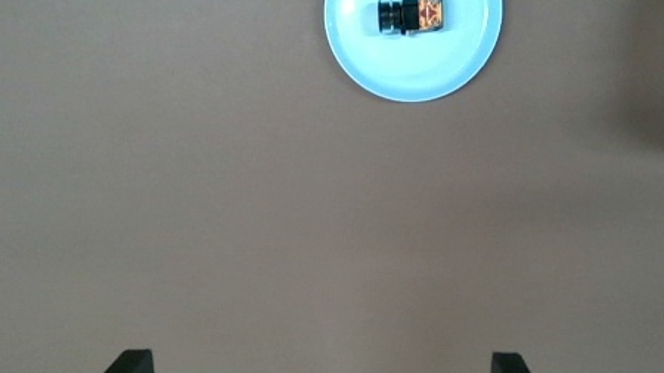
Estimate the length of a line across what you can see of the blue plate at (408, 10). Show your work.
True size: about 18.4 cm
Endpoints: (325, 10), (500, 10)
Size in pixels = 500 - 325 = 175 px
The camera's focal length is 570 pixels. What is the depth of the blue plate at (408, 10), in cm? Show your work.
Depth = focal length * true size / size in pixels = 570 * 18.4 / 175 = 59.9 cm
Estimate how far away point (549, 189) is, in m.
0.643
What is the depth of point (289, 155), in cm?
66.1
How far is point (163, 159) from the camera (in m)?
0.675
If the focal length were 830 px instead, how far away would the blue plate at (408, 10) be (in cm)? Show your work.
Depth = focal length * true size / size in pixels = 830 * 18.4 / 175 = 87.3 cm
